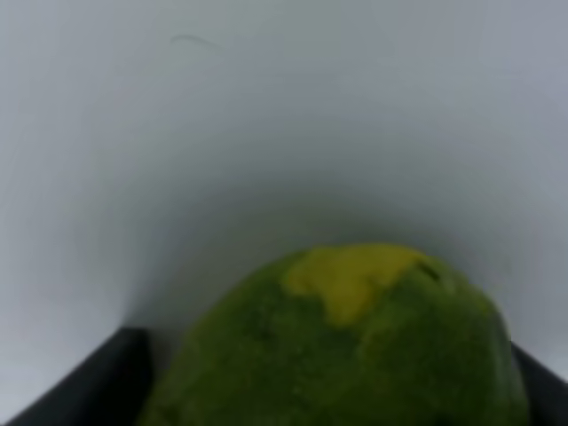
Input: Which one is closer up, the spot at x=155, y=46 or the fruit at x=355, y=347? Answer 'N/A' if you can't see it.
Output: fruit at x=355, y=347
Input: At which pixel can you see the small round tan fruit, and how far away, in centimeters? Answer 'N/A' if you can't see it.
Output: N/A
